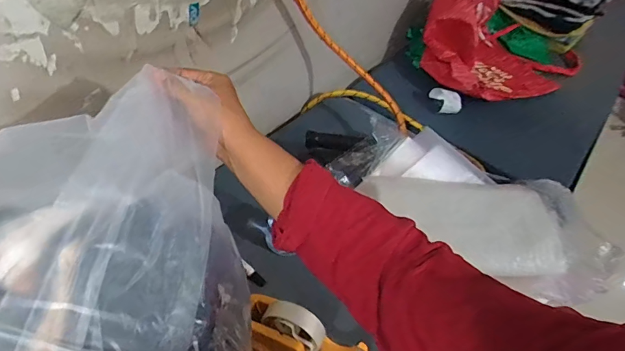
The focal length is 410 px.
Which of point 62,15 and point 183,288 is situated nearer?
point 183,288

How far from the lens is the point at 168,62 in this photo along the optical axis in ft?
1.913

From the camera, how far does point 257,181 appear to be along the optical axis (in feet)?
1.310

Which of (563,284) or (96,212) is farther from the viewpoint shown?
(563,284)

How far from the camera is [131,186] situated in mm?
333

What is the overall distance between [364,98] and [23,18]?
81.2 cm

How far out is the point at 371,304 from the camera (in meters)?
0.375

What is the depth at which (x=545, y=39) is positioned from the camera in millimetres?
1476

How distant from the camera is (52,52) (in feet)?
1.436

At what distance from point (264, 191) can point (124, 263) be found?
0.145 m

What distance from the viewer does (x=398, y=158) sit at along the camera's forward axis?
0.900 metres

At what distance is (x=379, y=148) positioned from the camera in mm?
815

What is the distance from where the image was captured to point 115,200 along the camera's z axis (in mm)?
326

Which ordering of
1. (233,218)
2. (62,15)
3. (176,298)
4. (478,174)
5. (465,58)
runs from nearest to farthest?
(176,298), (62,15), (233,218), (478,174), (465,58)

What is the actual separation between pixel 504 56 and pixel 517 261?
0.927 meters

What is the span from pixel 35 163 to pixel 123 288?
0.144 metres

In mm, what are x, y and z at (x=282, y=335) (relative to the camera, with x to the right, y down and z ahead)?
(-42, 218, 561)

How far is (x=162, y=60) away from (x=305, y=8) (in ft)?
0.933

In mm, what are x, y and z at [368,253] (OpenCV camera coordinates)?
(47, 67, 359)

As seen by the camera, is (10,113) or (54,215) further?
(10,113)

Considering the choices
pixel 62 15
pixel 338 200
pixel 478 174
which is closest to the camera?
pixel 338 200

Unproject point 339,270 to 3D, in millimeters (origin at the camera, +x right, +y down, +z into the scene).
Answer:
(24, 86, 380)

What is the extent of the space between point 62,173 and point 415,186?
616mm
